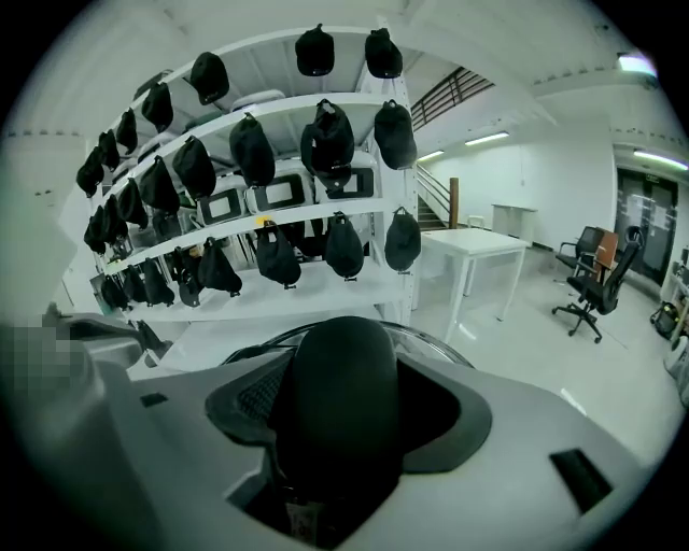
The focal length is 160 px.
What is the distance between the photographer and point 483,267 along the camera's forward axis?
2.146 meters

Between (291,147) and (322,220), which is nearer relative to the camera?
(291,147)

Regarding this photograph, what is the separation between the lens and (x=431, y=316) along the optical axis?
4.542 feet

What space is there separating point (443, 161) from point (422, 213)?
2.023m

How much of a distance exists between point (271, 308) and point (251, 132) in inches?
27.44

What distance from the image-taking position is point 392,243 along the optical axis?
1.942ft

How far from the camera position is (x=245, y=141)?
0.365 m

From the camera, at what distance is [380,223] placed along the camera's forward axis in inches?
42.59

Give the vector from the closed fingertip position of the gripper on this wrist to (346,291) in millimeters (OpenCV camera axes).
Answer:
(26, 32, 700)

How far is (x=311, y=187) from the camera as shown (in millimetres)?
729

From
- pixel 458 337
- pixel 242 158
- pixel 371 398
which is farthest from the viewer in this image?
pixel 458 337

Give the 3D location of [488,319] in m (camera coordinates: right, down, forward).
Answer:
(1.397, 0.431, 1.217)

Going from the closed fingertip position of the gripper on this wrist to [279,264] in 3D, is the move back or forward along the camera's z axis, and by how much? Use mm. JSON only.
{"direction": "forward", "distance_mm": 448}

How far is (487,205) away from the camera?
2.875 m

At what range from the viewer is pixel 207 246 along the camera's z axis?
526 mm

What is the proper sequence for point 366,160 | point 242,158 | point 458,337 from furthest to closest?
point 458,337, point 366,160, point 242,158

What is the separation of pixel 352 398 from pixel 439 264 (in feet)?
6.652

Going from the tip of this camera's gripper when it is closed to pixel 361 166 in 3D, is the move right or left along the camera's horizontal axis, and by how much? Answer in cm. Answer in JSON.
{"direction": "right", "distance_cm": 9.6}

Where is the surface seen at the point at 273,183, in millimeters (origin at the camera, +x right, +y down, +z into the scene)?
(-317, -422, 667)

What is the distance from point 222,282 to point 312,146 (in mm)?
590

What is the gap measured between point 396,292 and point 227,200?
952mm

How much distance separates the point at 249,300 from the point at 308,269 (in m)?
0.437

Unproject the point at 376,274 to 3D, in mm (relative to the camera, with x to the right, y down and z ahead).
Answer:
(201, 5, 946)

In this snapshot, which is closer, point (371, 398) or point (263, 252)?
point (371, 398)

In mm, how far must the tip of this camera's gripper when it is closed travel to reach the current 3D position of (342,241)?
476

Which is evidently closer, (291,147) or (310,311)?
(310,311)

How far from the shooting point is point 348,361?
0.308 ft
